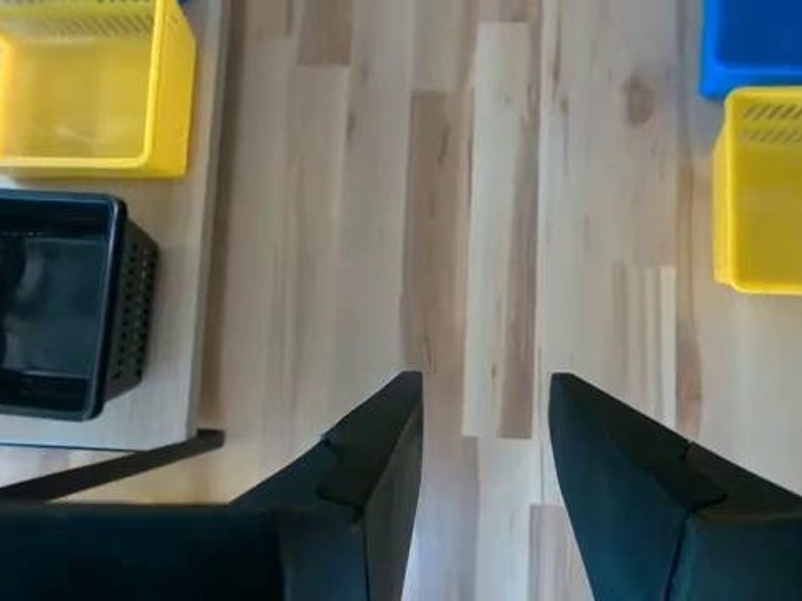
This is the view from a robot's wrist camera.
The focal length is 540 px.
> If the skewed black basket near (32,261) gets towed away from the middle of the image, which side goes last, left or right?
right
> Would the test x < width / 2 evaluate to true for the blue basket near (779,42)?
no
> Suppose another picture is butted against this photo's left edge. Is the yellow basket near (50,80) nearer that shared border than the opposite edge?
yes
